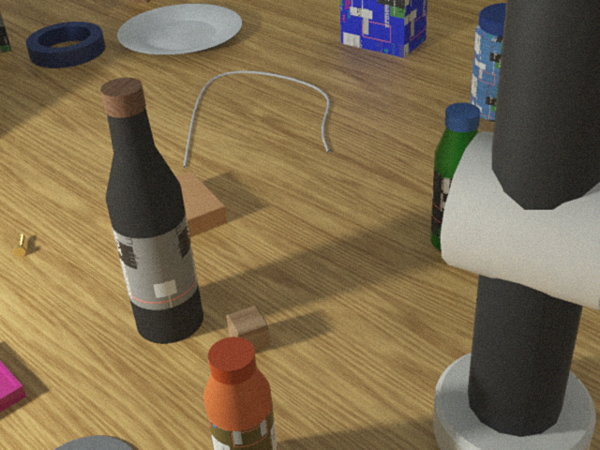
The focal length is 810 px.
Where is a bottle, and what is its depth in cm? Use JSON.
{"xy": [149, 222], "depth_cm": 62.6}
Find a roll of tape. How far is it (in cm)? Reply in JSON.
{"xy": [67, 53], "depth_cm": 115.2}
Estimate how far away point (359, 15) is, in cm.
112.9
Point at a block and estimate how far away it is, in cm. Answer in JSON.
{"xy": [249, 327], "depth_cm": 67.4}
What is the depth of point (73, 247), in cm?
82.2
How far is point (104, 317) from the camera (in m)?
0.735
